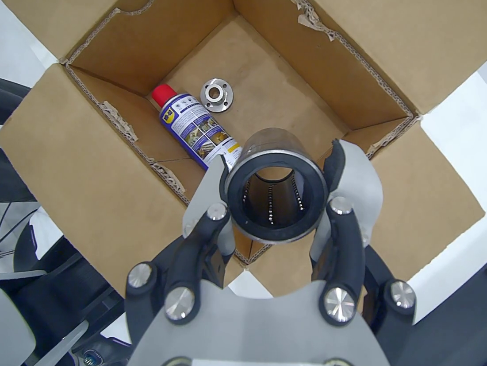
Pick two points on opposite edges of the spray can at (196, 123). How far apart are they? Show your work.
Physical span ≈ 6.0 cm
Edge pixels: (179, 141), (208, 113)
Span in pixels = √((208 - 179)² + (141 - 113)²) = 40 px
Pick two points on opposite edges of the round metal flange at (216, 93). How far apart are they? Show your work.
Physical span ≈ 5.7 cm
Edge pixels: (216, 78), (216, 112)
Span in pixels = 112 - 78 = 34 px
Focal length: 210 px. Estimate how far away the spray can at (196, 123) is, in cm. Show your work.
Depth = focal length · physical span / span in pixels = 210 · 6.0 / 40 = 31.5 cm
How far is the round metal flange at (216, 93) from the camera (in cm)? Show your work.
Depth = focal length · physical span / span in pixels = 210 · 5.7 / 34 = 35.2 cm
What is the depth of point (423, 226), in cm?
20.7
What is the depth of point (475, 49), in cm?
17.9
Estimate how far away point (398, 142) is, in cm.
20.4
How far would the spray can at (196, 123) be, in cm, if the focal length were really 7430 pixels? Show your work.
Depth = focal length · physical span / span in pixels = 7430 · 6.0 / 40 = 1114.5 cm
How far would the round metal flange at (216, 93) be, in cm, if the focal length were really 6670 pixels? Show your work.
Depth = focal length · physical span / span in pixels = 6670 · 5.7 / 34 = 1118.2 cm
